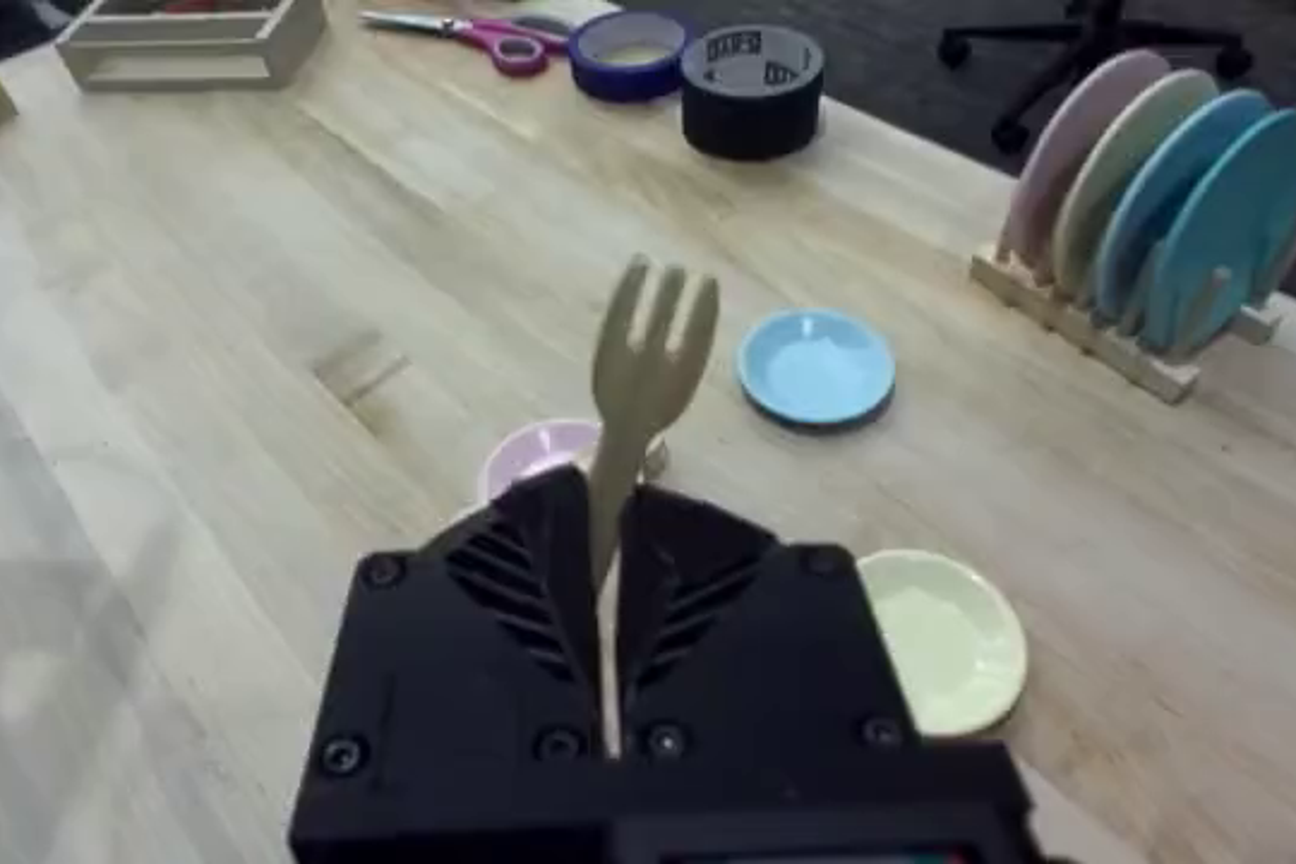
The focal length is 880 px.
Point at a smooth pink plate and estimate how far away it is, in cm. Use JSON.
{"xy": [1124, 75], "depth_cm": 40.7}
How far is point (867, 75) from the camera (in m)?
2.271
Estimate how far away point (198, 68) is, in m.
0.717
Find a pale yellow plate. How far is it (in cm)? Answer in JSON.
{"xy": [949, 622], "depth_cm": 36.1}
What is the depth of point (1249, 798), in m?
0.313
